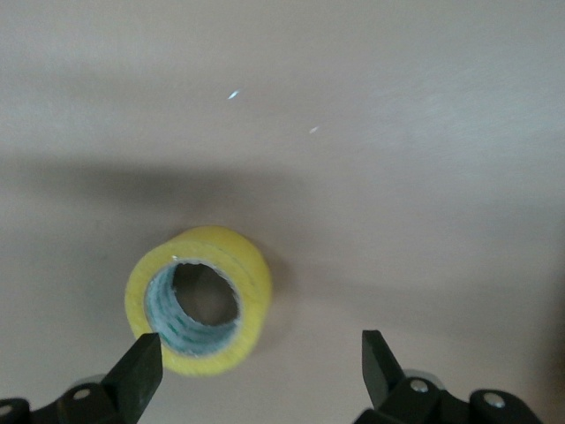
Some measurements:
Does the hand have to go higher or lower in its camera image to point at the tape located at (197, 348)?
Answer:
Shift down.
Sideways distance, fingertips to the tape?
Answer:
2.0 in to the left.
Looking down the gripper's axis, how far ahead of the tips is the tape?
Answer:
About 3.1 in.
